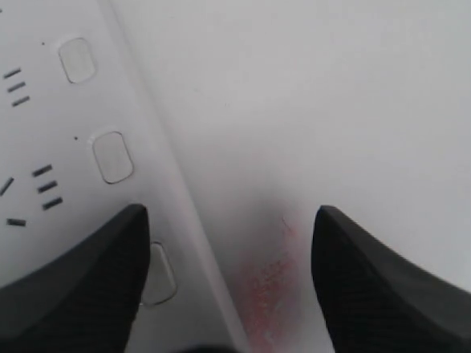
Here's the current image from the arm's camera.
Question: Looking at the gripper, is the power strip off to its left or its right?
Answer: I'm going with left.

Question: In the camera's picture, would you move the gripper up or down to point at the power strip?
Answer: Move up in the image.

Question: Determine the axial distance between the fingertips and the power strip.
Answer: 0.03 m or so.

